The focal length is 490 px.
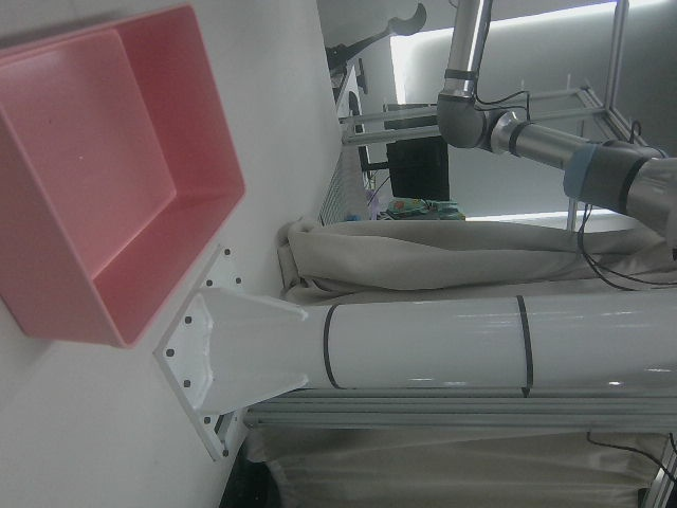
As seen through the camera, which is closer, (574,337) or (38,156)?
(38,156)

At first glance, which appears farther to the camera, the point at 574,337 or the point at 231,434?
the point at 231,434

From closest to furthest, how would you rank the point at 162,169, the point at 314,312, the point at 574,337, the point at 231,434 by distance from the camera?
1. the point at 574,337
2. the point at 162,169
3. the point at 314,312
4. the point at 231,434

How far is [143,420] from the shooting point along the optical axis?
0.58 meters

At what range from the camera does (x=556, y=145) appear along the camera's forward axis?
1.14m

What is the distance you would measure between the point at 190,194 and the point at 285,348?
0.820ft

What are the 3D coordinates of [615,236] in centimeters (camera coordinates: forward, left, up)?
(101.6, -57.0, 3.2)

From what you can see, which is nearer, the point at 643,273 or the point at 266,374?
the point at 266,374

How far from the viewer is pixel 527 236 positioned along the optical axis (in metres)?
1.05

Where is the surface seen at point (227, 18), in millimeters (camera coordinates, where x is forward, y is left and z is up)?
(889, 206, 425)

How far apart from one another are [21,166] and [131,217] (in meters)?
0.26

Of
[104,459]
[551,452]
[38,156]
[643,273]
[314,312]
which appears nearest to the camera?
[38,156]

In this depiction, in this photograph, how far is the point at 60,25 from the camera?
48.9cm

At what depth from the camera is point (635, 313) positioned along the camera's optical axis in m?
0.59

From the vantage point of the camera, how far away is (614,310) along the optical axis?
1.960 feet

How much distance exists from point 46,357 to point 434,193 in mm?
2319

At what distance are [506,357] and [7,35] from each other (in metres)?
0.62

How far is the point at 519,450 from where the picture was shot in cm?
136.7

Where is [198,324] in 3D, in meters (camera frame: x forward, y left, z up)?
(0.683, 0.200, -0.102)

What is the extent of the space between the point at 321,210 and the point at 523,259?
62.9 centimetres

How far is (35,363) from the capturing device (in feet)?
1.42

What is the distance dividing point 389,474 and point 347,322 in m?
0.96

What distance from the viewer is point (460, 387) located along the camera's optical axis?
0.66m
